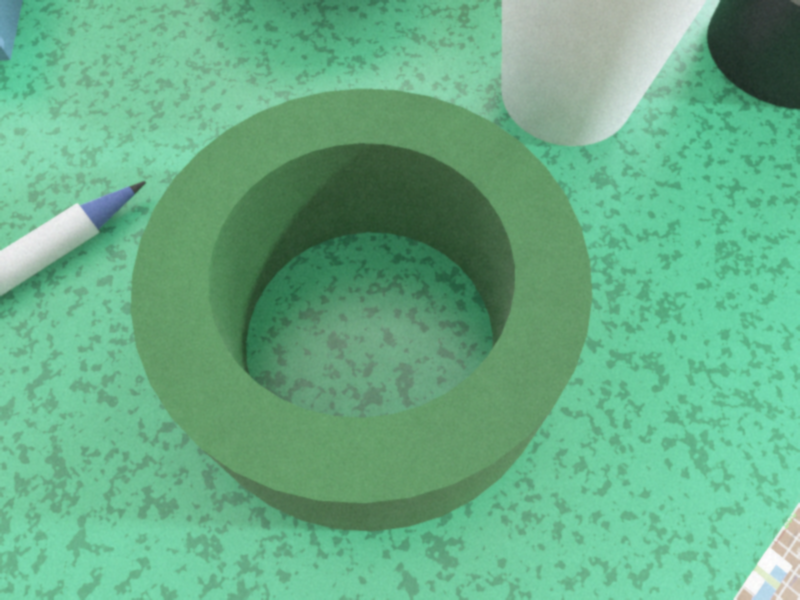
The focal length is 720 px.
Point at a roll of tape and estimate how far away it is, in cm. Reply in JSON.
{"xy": [319, 197], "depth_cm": 21.4}
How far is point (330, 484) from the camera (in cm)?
15.7
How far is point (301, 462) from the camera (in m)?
0.16
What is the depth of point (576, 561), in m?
0.20
